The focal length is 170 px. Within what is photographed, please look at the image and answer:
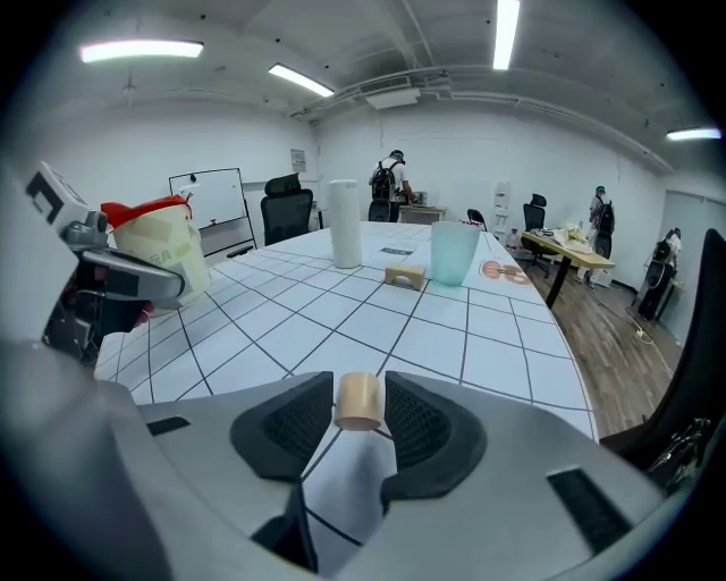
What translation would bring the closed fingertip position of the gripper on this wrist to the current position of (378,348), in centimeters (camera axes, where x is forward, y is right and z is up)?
(6.1, 2.5, -0.9)

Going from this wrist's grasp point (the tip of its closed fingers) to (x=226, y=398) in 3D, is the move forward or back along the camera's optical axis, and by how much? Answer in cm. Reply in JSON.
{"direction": "back", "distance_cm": 5.4}

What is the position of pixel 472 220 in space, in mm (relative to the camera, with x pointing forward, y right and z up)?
(2528, 1910, 1140)

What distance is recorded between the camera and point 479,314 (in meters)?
0.201

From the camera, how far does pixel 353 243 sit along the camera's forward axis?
0.334 metres

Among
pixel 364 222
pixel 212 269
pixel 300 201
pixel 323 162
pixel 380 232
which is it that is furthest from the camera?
pixel 323 162

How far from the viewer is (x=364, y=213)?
13.079ft

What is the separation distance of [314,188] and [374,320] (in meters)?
4.832

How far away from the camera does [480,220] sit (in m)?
2.202

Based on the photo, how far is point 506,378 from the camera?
0.118 m

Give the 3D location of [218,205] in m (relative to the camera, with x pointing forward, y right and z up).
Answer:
(2.183, -2.336, 1.337)

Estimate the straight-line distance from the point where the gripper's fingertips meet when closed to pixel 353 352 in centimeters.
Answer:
6.0

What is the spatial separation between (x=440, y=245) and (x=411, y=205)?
2.915m

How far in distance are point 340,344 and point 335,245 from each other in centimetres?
22.2

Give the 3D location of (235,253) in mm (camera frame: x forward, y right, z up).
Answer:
(1135, -961, 259)

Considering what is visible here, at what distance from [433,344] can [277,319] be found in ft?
0.637

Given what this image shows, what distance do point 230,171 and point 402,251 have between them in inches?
135.34

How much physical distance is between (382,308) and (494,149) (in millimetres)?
3946

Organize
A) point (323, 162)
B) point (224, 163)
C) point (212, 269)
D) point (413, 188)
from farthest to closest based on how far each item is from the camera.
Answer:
point (323, 162)
point (413, 188)
point (224, 163)
point (212, 269)

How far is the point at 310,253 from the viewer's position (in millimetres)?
470

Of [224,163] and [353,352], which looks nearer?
[353,352]

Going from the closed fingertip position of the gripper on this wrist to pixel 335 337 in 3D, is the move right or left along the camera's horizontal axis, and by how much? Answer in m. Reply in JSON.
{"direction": "left", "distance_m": 0.021}

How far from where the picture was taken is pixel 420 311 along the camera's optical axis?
218 mm

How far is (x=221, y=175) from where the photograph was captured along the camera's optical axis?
2.063 metres

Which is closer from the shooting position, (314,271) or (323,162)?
(314,271)

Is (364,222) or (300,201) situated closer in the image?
(364,222)

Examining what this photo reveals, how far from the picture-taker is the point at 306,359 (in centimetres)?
15.8
